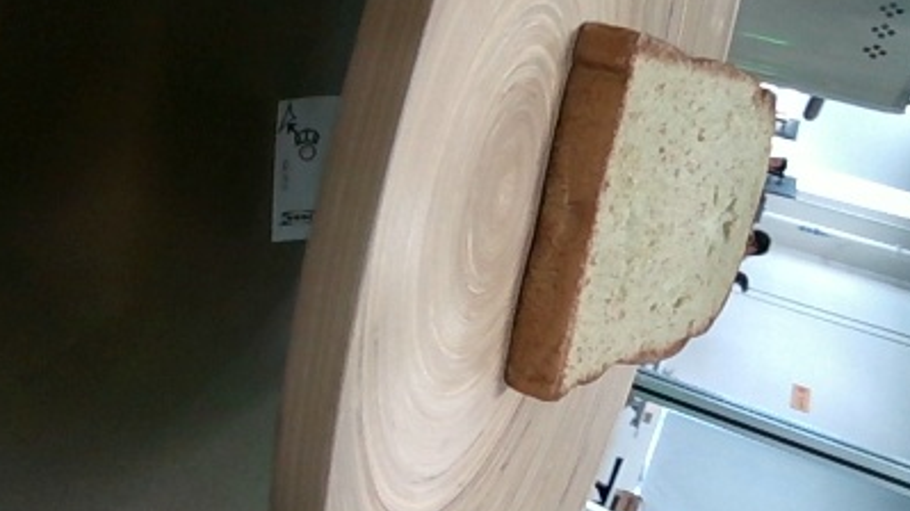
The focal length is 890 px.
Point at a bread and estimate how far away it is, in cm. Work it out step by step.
Location: (660, 147)
Endpoints: (615, 362), (681, 52)
Apparent size = sqrt((681 - 615)^2 + (362 - 52)^2) = 317 px
Physical size: about 9.4 cm
Distance = focal length * physical size / apparent size = 890 * 9.4 / 317 = 26.4 cm
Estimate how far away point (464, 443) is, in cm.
23.8
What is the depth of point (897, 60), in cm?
53.4
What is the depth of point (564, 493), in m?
0.333
